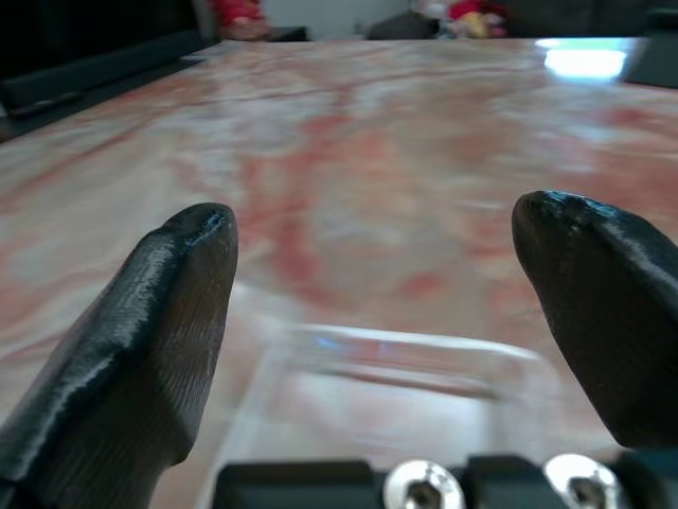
Of point (x=418, y=194) and the tray at (x=395, y=367), the one sitting further away is point (x=418, y=194).
Point (x=475, y=186) sits deeper in the scene than point (x=366, y=373), by 12.3 cm.
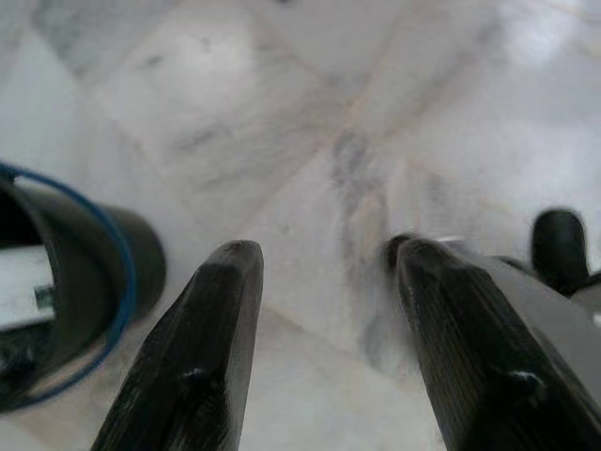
Of point (x=17, y=173) and point (x=83, y=101), the one sitting further away is point (x=83, y=101).
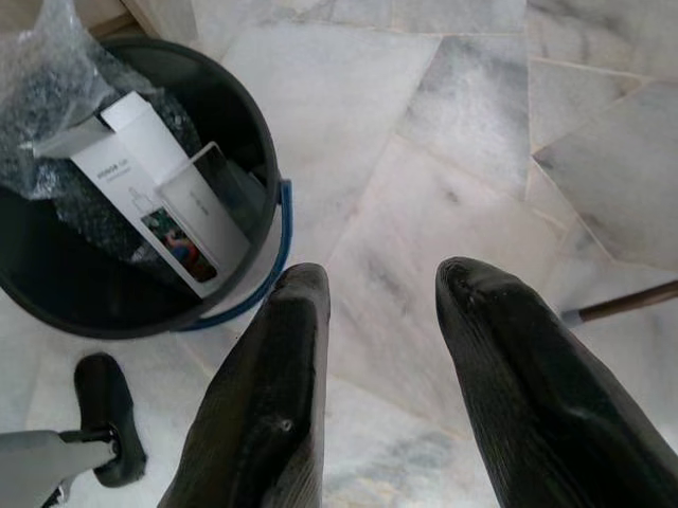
Of point (x=515, y=197) and the white cardboard box at (x=160, y=200), the one sitting further away is point (x=515, y=197).
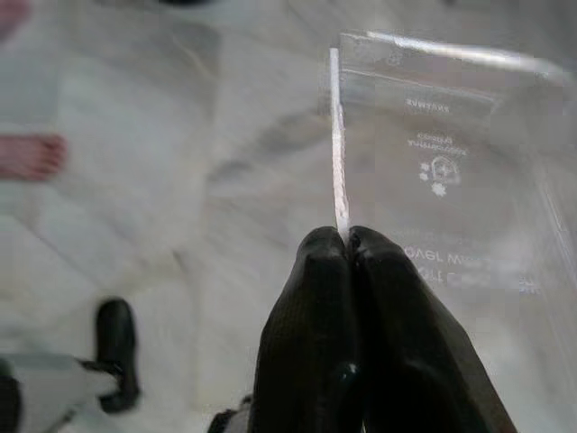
Of point (x=450, y=152) and point (x=364, y=233), the one sitting further away is point (x=450, y=152).
